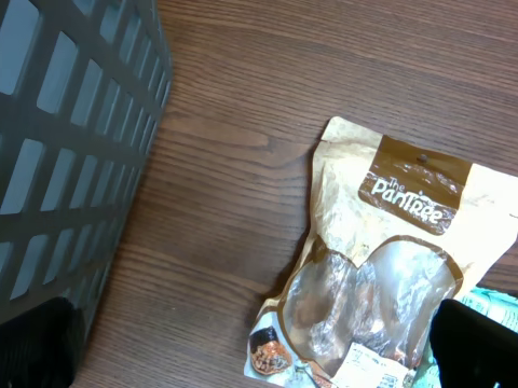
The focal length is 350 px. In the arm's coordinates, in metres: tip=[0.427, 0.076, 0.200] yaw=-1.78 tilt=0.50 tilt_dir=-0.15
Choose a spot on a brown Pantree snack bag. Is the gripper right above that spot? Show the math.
Brown Pantree snack bag: at (418, 211)
Spot straight below the gripper: (251, 245)
Gap right in the picture ≈ 0.125 m
Gap up in the picture ≈ 0.031 m
Picture right, in the arm's axes = (cos(yaw), sin(yaw)) = (cos(-1.78), sin(-1.78)) = (-0.208, -0.978)
Picture up, in the arm's axes = (-sin(yaw), cos(yaw)) = (0.978, -0.208)
Move = gap right * picture right + gap up * picture up = 0.125 * (-0.208, -0.978) + 0.031 * (0.978, -0.208) = (0.004, -0.129) m
Goal = tip + move = (0.427, 0.076) + (0.004, -0.129) = (0.431, -0.053) m
Length of the move = sqrt(0.004^2 + (-0.129)^2) = 0.129 m
Lined up (within 0.02 m)? 0.129 >= 0.02, so no
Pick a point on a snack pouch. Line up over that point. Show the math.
Snack pouch: at (516, 313)
Spot straight below the gripper: (251, 245)
Gap right in the picture ≈ 0.202 m
Gap up in the picture ≈ -0.045 m
Picture right, in the arm's axes = (cos(yaw), sin(yaw)) = (cos(-1.78), sin(-1.78)) = (-0.208, -0.978)
Picture up, in the arm's axes = (-sin(yaw), cos(yaw)) = (0.978, -0.208)
Move = gap right * picture right + gap up * picture up = 0.202 * (-0.208, -0.978) + (-0.045) * (0.978, -0.208) = (-0.086, -0.188) m
Goal = tip + move = (0.427, 0.076) + (-0.086, -0.188) = (0.341, -0.112) m
Length of the move = sqrt((-0.086)^2 + (-0.188)^2) = 0.207 m
Lined up before moving (within 0.02 m)? 0.207 >= 0.02, so no
